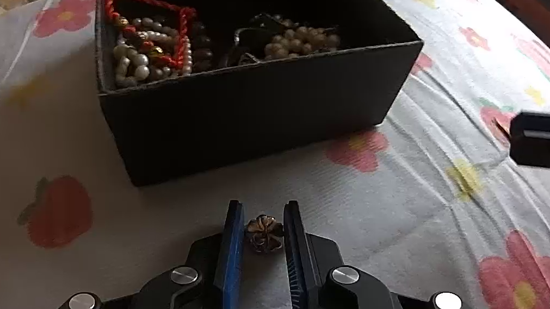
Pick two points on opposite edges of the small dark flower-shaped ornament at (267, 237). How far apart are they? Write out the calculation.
Real size ≈ 1.5 cm
Endpoints: (256, 217), (274, 250)
Size in the image = √((274 - 256)² + (250 - 217)²) = 38 px
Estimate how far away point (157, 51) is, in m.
0.141
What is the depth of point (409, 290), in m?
0.116
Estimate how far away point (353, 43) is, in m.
0.168
